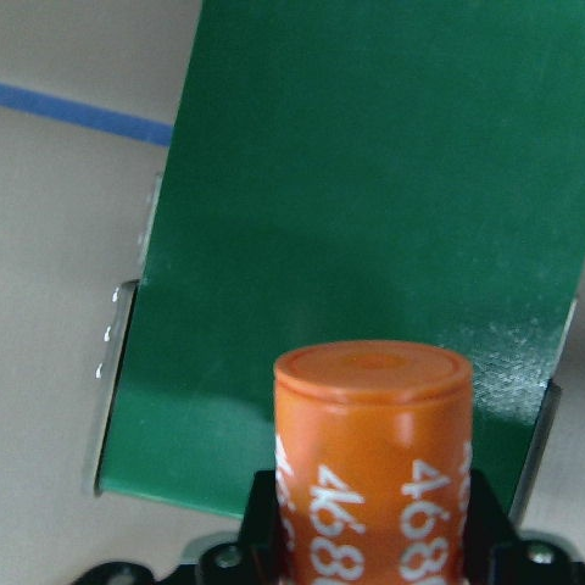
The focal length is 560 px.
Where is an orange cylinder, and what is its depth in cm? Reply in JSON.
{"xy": [373, 414], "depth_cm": 10.7}
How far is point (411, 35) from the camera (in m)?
0.187
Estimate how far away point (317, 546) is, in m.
0.116
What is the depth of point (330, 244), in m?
0.194
